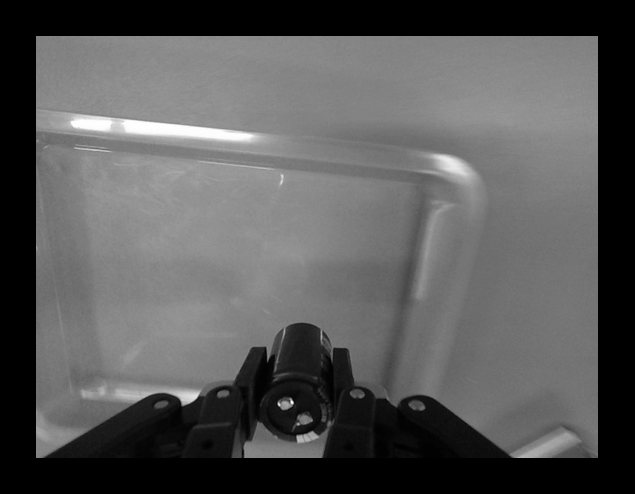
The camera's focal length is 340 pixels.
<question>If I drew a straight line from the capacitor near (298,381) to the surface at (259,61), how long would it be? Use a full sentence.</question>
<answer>The capacitor near (298,381) and the surface at (259,61) sit about 7.9 in from each other.</answer>
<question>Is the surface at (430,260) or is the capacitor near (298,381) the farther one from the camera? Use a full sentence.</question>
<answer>Measured from the camera, the farther of the surface at (430,260) and the capacitor near (298,381) is the surface at (430,260).</answer>
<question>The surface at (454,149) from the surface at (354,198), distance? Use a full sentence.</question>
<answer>The surface at (454,149) and the surface at (354,198) are 3.1 in apart.</answer>
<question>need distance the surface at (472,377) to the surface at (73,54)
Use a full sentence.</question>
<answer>Going straight from the surface at (472,377) to the surface at (73,54) covers 15.4 in.</answer>
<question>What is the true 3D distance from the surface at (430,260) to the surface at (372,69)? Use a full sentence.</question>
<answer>The distance separating the surface at (430,260) and the surface at (372,69) is roughly 5.6 in.</answer>
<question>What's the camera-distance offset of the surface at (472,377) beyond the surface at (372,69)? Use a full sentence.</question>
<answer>From the viewpoint, the surface at (472,377) is farther than the surface at (372,69) by approximately 3.2 in.</answer>
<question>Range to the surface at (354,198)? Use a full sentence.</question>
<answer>The camera sees the surface at (354,198) at a depth of 9.9 in.</answer>
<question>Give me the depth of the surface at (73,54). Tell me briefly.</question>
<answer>The surface at (73,54) sits 8.6 in from the camera.</answer>
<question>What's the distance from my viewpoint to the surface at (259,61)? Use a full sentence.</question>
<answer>Along the camera's viewing axis, the surface at (259,61) is 8.7 in out.</answer>
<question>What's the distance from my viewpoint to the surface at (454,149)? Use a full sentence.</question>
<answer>Looking through the camera, the surface at (454,149) is about 9.6 in away.</answer>
